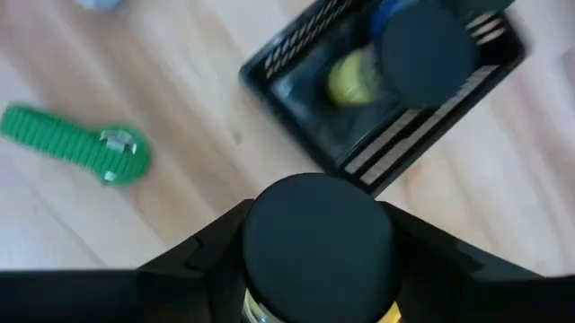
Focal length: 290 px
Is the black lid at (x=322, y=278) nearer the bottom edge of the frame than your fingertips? yes
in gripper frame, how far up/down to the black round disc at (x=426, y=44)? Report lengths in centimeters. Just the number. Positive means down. -6.0
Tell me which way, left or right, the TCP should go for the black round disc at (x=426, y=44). right
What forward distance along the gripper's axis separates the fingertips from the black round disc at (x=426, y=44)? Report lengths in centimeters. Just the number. 4.1
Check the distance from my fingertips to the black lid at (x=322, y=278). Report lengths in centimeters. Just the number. 3.5
